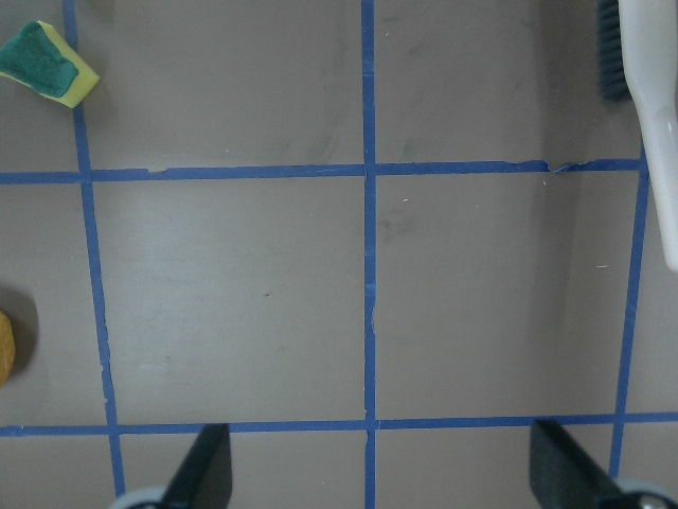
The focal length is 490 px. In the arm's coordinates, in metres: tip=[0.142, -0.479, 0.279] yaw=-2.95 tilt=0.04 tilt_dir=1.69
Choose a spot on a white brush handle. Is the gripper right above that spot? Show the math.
White brush handle: pixel (648, 21)
Where the gripper would land: (356, 278)
Offset right in the picture ≈ 0.211 m
Offset up in the picture ≈ 0.195 m
Picture right, in the arm's axes = (cos(yaw), sin(yaw)) = (cos(-2.95), sin(-2.95)) = (-0.982, -0.190)
Picture up, in the arm's axes = (-sin(yaw), cos(yaw)) = (0.190, -0.982)
Move = offset right · picture right + offset up · picture up = 0.211 · (-0.982, -0.190) + 0.195 · (0.190, -0.982) = (-0.170, -0.232) m
Target = tip + move = (0.142, -0.479) + (-0.170, -0.232) = (-0.028, -0.711) m
Distance to move = √((-0.170)² + (-0.232)²) = 0.288 m
Lined up (within 0.02 m)? 0.288 ≥ 0.02, so no
